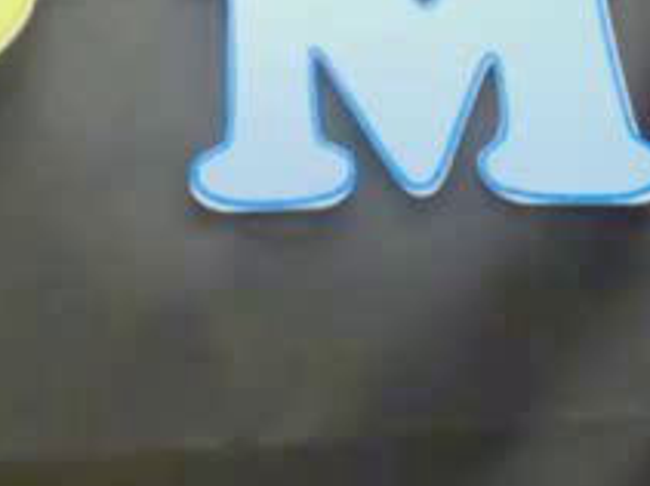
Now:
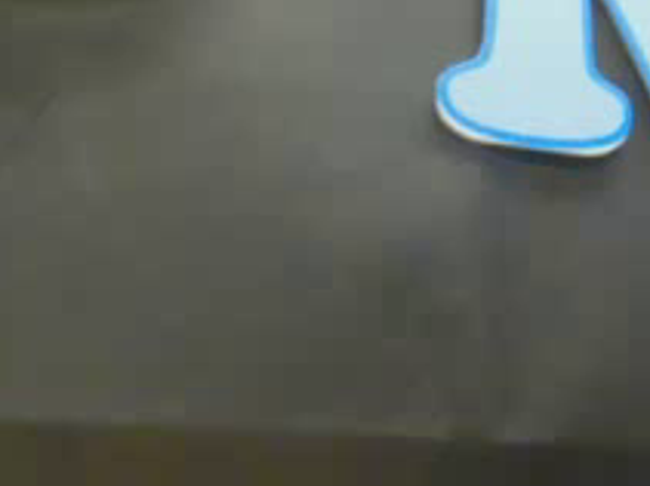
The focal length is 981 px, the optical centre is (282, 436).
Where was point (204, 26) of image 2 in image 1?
[15, 147]
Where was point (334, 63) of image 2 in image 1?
[115, 162]
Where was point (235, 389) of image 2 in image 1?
[64, 427]
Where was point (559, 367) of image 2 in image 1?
[320, 382]
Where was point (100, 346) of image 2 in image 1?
out of view
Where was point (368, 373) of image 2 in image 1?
[164, 404]
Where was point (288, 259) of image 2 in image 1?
[92, 324]
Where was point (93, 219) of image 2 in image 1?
out of view
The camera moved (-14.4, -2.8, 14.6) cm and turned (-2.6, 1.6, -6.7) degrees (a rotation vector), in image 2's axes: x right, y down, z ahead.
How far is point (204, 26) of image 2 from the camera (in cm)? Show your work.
Match in image 1: (15, 147)
Lens distortion: too large to triangulate
Estimated depth ≈ 52.5 cm
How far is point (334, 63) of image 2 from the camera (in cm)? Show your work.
Match in image 1: (115, 162)
Lens distortion: too large to triangulate
Estimated depth ≈ 53.2 cm
